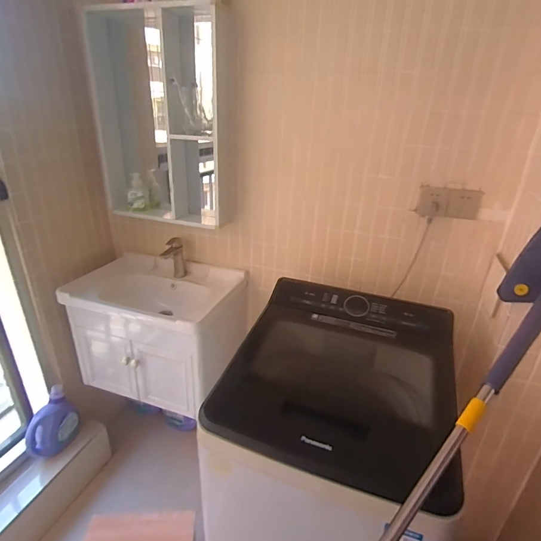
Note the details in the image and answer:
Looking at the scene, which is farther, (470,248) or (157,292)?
(157,292)

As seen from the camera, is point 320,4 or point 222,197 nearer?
point 320,4

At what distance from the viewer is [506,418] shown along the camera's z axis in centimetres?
106.8

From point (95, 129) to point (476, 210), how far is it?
4.571 ft

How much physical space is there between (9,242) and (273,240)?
0.955 meters

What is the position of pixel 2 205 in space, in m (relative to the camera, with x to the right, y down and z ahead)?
(-0.903, -0.218, 1.175)

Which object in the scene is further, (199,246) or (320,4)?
(199,246)

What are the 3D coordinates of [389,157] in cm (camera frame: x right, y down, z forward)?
(38.3, -36.3, 111.9)

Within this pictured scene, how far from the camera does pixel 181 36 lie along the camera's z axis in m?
1.181

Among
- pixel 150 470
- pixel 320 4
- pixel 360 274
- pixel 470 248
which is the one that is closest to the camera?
pixel 320 4

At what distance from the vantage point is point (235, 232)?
54.50 inches

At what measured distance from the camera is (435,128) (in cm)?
104.8

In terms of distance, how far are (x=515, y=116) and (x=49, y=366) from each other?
1.890m

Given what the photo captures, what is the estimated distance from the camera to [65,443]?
1.490 metres

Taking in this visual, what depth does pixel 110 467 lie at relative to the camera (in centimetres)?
166.1

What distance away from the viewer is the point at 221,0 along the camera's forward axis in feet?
3.452

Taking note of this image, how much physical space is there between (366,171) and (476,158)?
12.49 inches

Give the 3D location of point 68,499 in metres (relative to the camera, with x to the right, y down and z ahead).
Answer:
(-0.837, 0.951, 1.447)

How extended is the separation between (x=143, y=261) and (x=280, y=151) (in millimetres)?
778

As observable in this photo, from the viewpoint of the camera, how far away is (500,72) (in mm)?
949

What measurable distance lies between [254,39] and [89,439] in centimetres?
176.2

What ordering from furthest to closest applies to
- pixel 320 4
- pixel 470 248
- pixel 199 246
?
1. pixel 199 246
2. pixel 470 248
3. pixel 320 4

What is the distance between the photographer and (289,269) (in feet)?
4.568
